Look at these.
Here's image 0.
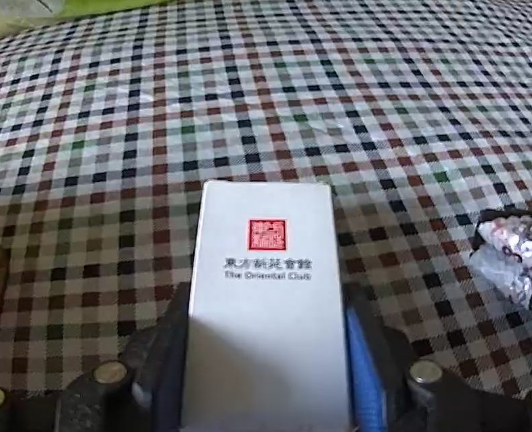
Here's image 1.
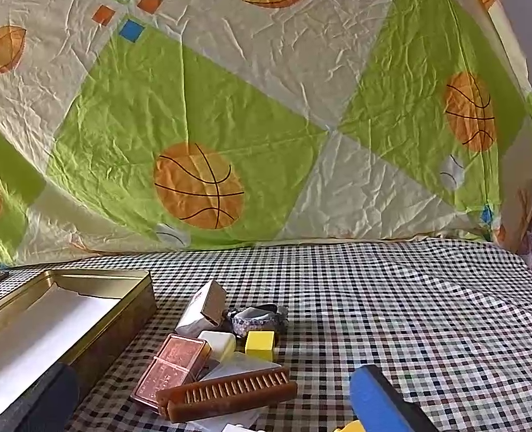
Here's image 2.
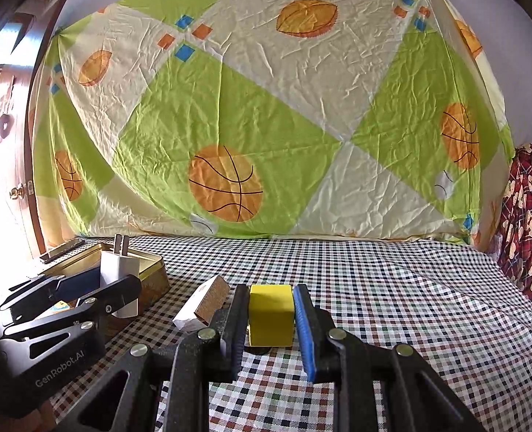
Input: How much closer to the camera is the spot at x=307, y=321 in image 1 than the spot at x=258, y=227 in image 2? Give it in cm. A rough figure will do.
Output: 11 centimetres.
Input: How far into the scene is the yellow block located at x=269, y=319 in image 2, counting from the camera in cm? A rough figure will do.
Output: 10 centimetres.
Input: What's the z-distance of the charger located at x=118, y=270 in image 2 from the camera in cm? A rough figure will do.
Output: 13 centimetres.
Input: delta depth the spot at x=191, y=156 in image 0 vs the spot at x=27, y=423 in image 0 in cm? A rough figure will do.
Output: 11 centimetres.
